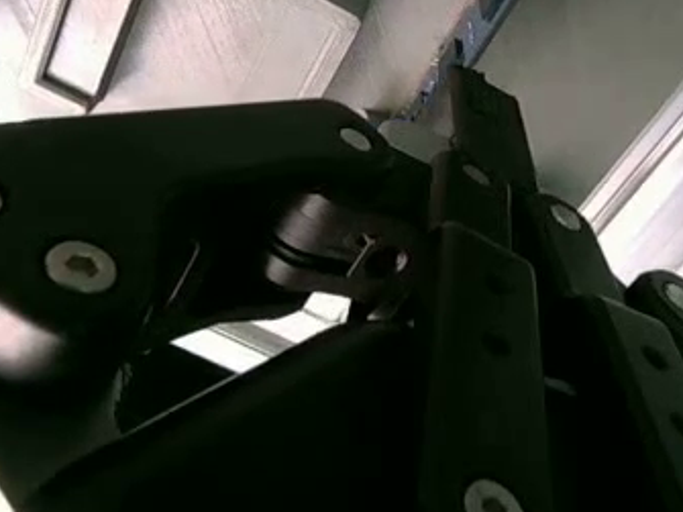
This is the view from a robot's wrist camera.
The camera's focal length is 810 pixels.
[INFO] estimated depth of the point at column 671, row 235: 21 cm
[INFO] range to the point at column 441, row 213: 11 cm
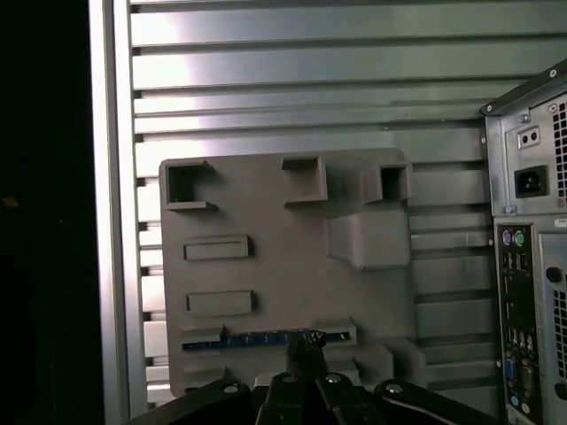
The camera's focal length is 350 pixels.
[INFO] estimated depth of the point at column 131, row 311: 31 cm
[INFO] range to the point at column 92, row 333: 106 cm
